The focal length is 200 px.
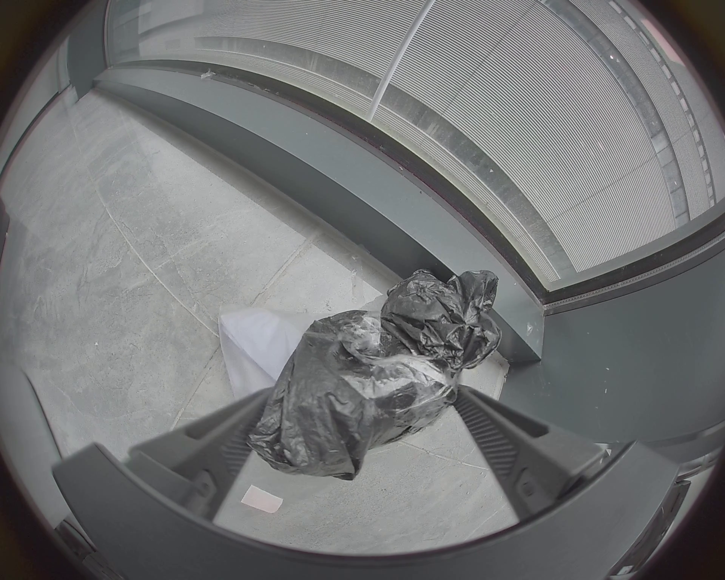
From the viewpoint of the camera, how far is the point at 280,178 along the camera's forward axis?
0.476 ft

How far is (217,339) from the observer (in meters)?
0.099

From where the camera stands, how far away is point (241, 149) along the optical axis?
0.137m

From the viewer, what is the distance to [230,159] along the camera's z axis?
0.133m

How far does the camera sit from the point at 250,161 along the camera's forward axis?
138 mm
